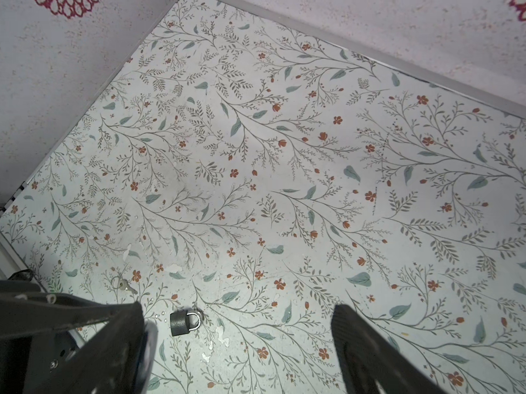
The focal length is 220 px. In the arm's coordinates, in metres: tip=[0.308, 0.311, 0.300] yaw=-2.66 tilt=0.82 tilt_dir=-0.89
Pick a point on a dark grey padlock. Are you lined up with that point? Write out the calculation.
Dark grey padlock: at (184, 322)
Going straight down, the gripper lands at: (271, 284)
Gap right in the image ≈ -0.141 m
Gap up in the image ≈ -0.053 m
Image right, in the arm's axes = (cos(yaw), sin(yaw)) = (cos(-2.66), sin(-2.66)) = (-0.886, -0.463)
Image up, in the arm's axes = (-sin(yaw), cos(yaw)) = (0.463, -0.886)
Move = gap right × image right + gap up × image up = -0.141 × (-0.886, -0.463) + (-0.053) × (0.463, -0.886) = (0.100, 0.112) m
Target = tip + move = (0.308, 0.311) + (0.100, 0.112) = (0.408, 0.423) m
Distance to move = √(0.100² + 0.112²) = 0.150 m
Lined up (within 0.02 m)? 0.150 ≥ 0.02, so no
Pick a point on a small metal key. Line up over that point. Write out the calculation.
Small metal key: at (124, 286)
Going straight down, the gripper lands at: (271, 284)
Gap right in the image ≈ -0.264 m
Gap up in the image ≈ -0.004 m
Image right, in the arm's axes = (cos(yaw), sin(yaw)) = (cos(-2.66), sin(-2.66)) = (-0.886, -0.463)
Image up, in the arm's axes = (-sin(yaw), cos(yaw)) = (0.463, -0.886)
Move = gap right × image right + gap up × image up = -0.264 × (-0.886, -0.463) + (-0.004) × (0.463, -0.886) = (0.232, 0.126) m
Target = tip + move = (0.308, 0.311) + (0.232, 0.126) = (0.540, 0.437) m
Distance to move = √(0.232² + 0.126²) = 0.264 m
Lined up to begin with (within 0.02 m)? 0.264 ≥ 0.02, so no
